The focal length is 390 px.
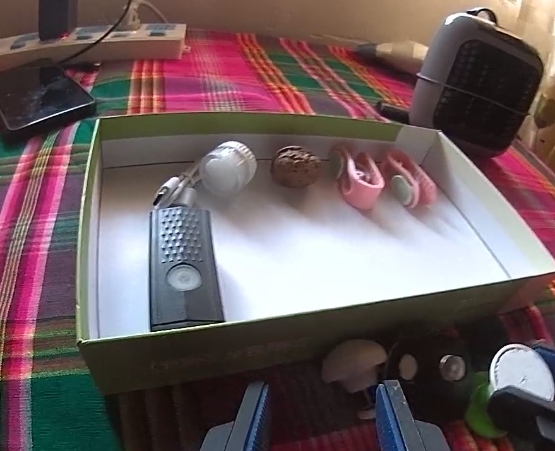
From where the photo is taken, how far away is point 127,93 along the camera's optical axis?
12.02 inches

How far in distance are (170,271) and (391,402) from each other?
0.300 ft

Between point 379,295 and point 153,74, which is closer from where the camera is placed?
point 379,295

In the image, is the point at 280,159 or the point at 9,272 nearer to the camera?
the point at 9,272

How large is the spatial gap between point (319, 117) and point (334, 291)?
0.121 metres

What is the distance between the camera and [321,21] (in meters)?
0.557

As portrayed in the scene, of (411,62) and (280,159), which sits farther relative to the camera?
(411,62)

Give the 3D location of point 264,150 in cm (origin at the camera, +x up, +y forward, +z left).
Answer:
(4.9, 25.0, 0.9)

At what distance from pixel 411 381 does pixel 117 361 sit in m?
0.108

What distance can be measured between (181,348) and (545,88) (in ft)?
1.889

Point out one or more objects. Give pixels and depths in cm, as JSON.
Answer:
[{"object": "box", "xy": [480, 192], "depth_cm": 24.3}]

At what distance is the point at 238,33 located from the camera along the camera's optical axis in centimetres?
50.5

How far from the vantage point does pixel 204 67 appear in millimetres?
380

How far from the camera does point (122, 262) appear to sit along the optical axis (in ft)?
0.561

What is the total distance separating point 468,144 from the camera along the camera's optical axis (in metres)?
0.339

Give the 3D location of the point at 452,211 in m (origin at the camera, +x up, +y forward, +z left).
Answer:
(0.013, 0.260, -0.124)

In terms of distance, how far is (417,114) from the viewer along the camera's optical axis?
1.110 feet

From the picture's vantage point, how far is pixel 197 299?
135 millimetres
